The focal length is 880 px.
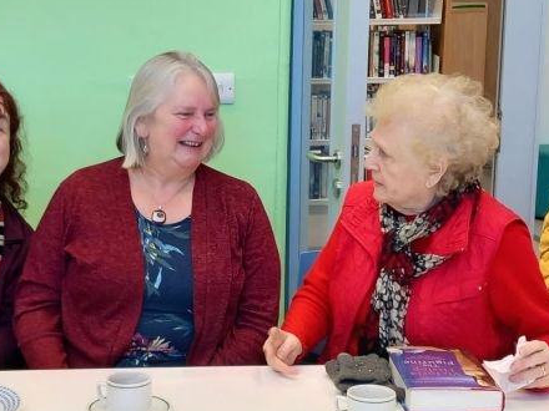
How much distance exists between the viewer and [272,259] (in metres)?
2.26

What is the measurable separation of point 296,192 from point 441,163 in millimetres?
1254

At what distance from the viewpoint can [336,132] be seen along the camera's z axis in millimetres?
2870

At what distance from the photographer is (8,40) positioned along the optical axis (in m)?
2.90

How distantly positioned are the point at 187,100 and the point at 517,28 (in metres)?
1.37

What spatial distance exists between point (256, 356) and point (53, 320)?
1.63 ft

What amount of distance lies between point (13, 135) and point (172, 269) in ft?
1.77

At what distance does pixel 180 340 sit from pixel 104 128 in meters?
1.04

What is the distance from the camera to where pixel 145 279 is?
2113 mm

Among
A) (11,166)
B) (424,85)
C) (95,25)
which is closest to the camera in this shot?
(424,85)

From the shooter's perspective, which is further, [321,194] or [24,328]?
[321,194]

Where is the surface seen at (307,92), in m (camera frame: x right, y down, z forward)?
(0.11, -0.39, 3.03)

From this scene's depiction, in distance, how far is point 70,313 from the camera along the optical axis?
214 cm

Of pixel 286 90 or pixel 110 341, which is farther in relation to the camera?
pixel 286 90

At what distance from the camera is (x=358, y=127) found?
2722mm

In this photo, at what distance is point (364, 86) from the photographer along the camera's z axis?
2.71 meters

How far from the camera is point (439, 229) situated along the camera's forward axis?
1.85m

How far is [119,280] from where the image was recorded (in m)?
2.10

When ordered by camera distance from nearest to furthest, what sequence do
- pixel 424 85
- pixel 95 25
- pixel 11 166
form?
pixel 424 85, pixel 11 166, pixel 95 25

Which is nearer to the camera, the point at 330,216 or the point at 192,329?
the point at 192,329

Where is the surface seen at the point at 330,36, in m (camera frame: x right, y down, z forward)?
(0.19, -0.58, 3.06)

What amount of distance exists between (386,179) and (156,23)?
134 centimetres

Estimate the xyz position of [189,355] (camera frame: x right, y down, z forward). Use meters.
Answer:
(-0.21, 0.37, 2.16)
